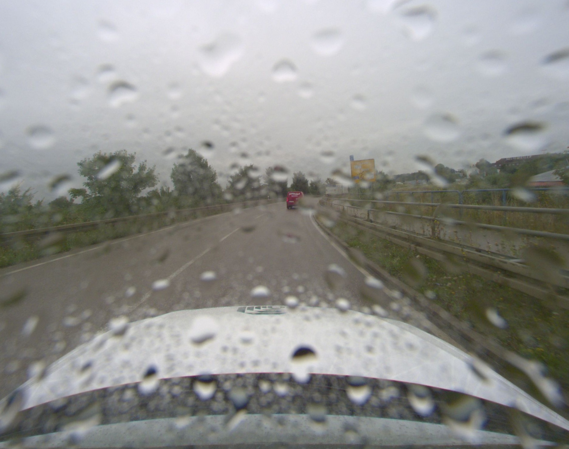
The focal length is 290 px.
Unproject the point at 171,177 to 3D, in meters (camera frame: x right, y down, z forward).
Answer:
(-12.81, -5.18, 31.59)

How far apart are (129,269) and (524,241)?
6.95 metres

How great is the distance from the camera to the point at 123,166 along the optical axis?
16896 millimetres

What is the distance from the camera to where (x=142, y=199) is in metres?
17.8

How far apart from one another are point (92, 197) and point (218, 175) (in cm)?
1635

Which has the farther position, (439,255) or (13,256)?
(13,256)

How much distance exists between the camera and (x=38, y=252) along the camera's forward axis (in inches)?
289

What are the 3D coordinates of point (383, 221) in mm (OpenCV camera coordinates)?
(2680, -111, 8414)

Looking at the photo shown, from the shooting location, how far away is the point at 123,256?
24.5 ft

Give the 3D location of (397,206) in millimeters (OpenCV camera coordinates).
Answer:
(6264, -1073, 17091)

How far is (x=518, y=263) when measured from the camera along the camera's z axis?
3.65 m

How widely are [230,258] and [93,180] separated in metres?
15.5

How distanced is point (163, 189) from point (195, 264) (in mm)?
24480

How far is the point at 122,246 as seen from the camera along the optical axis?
9115 mm

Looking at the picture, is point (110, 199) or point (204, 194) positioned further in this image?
point (204, 194)

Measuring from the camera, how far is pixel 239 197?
1825 inches

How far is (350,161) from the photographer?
159 feet

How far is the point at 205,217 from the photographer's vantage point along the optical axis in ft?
69.4

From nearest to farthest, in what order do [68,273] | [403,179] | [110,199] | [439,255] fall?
[439,255] < [68,273] < [110,199] < [403,179]

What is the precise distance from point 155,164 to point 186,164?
11.2m

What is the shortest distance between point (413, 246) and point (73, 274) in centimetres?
654

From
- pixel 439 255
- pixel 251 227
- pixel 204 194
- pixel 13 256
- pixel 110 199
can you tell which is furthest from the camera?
pixel 204 194

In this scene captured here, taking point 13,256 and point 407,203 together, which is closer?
point 13,256
